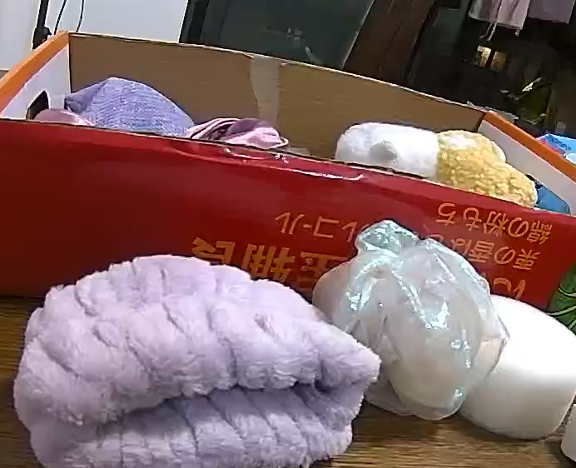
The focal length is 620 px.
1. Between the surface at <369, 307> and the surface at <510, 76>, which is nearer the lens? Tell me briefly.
the surface at <369, 307>
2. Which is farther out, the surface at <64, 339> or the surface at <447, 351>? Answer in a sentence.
The surface at <447, 351> is the more distant one.
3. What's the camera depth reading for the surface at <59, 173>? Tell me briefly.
Estimated at 8.1 inches.
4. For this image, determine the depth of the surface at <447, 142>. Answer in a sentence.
It's roughly 15.7 inches from the lens.
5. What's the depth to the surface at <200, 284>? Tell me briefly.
Approximately 6.9 inches.
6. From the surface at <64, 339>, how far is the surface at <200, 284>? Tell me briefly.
Looks like 1.7 inches.
